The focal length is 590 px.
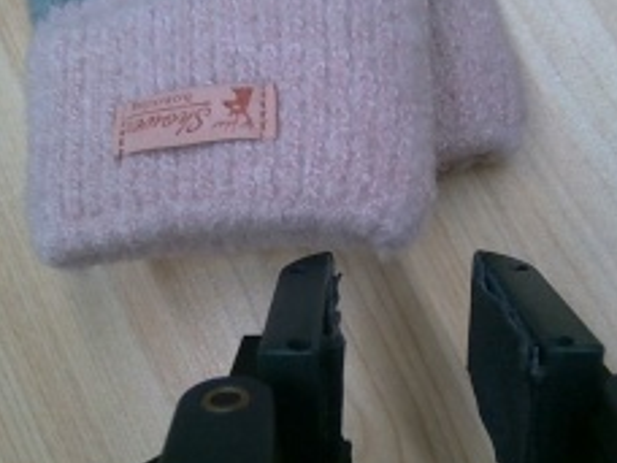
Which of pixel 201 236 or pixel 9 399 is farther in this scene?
pixel 9 399

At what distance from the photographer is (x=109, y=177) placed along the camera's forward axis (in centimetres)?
11.5

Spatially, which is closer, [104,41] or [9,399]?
[104,41]

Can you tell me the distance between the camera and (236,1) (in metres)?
0.12

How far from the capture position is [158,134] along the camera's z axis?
113mm

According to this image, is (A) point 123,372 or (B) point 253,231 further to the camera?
(A) point 123,372

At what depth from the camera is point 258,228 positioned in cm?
10.8

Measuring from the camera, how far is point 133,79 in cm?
11.8

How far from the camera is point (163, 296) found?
0.14m

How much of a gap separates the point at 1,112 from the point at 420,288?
0.11 metres

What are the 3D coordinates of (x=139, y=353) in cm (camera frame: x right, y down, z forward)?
(-3.9, 2.9, 14.1)

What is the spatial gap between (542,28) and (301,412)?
0.11 metres

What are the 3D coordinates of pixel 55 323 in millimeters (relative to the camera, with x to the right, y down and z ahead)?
(-61, 22, 146)

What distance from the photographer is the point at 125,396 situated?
0.14 m

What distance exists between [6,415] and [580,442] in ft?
0.43

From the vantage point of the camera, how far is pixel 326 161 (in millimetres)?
108

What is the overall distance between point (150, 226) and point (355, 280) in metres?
0.05
